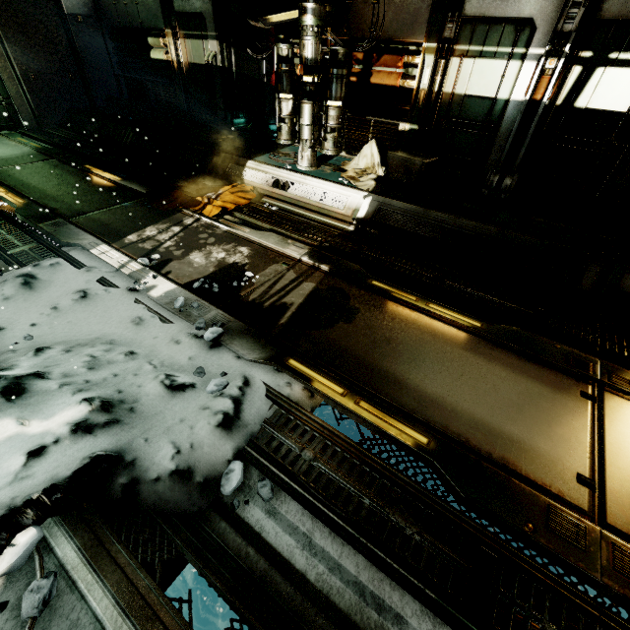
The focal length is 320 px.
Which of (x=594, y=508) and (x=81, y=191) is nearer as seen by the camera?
(x=594, y=508)

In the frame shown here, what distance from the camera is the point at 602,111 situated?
4.67 m

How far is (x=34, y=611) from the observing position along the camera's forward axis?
1300 millimetres

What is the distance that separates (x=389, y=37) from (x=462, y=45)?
51.8 inches

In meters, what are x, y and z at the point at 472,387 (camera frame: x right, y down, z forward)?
(1.46, 0.67, 2.92)

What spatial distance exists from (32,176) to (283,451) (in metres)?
7.95

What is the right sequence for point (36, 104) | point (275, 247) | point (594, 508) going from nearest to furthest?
point (594, 508), point (275, 247), point (36, 104)

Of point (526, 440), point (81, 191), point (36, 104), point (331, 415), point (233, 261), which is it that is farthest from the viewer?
point (36, 104)

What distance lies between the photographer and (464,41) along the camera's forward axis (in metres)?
5.16

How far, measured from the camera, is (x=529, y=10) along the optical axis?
4.57 m

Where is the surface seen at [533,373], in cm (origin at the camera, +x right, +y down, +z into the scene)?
(214, 57, 309)

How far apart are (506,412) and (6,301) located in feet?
16.6

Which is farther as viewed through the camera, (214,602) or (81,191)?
(81,191)

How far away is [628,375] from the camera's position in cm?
308

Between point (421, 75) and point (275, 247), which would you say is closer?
point (275, 247)

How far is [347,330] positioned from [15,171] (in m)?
8.08

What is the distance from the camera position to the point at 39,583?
137cm

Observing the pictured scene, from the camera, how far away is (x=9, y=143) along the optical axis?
827 centimetres

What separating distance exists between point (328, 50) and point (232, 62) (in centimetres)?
464

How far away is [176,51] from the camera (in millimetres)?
8617

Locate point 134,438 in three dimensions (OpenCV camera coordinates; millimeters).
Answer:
(-1183, 809, 2062)

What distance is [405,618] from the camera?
1.70 metres

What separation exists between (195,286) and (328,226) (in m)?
2.57
